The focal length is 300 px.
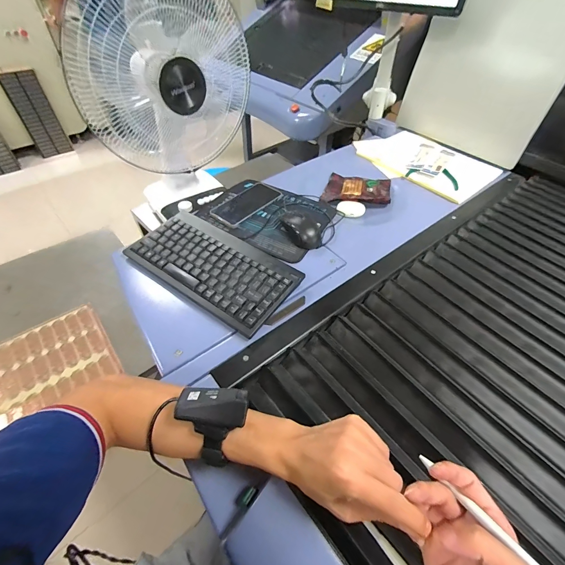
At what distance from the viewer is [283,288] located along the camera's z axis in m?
0.484

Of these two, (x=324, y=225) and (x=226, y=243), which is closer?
(x=226, y=243)

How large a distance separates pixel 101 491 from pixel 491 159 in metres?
1.563

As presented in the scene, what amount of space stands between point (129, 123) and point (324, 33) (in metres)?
1.255

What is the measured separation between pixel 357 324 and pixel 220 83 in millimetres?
821

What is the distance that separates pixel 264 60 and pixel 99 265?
1.491m

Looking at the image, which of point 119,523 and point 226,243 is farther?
point 119,523

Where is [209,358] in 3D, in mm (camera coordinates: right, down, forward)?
(-104, 107, 430)

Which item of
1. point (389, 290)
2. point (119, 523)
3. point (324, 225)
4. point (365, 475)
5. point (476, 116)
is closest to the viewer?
point (365, 475)

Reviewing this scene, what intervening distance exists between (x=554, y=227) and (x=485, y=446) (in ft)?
1.816

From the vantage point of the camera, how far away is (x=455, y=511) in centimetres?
26.6

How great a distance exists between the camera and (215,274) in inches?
19.90

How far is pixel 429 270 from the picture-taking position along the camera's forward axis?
559 mm

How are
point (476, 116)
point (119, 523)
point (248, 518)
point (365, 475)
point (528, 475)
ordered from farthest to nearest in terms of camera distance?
point (119, 523) → point (476, 116) → point (528, 475) → point (248, 518) → point (365, 475)

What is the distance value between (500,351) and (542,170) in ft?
1.981

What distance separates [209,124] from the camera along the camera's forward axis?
96.3cm

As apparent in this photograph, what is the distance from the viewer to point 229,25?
2.624 ft

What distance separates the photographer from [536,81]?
69.1cm

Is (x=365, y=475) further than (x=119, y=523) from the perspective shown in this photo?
No

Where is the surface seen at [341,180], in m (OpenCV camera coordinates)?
(0.154, -0.265, 0.788)

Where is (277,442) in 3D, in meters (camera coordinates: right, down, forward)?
(-0.005, 0.163, 0.309)

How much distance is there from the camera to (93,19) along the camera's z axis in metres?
0.663

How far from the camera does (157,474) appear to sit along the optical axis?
3.579 ft
